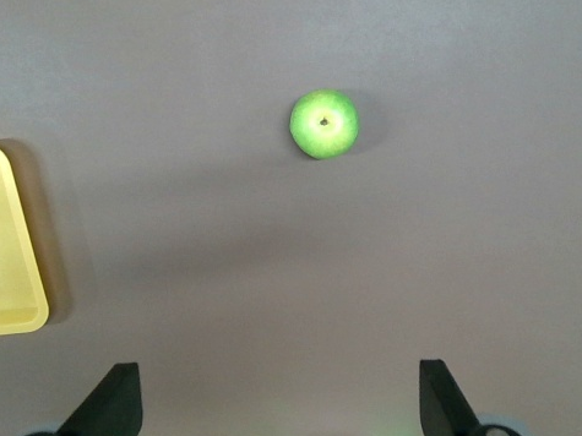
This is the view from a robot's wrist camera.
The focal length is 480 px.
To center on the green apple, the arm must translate right.
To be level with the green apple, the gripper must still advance 37.8 cm.
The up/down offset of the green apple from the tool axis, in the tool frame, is 10.1 cm up.
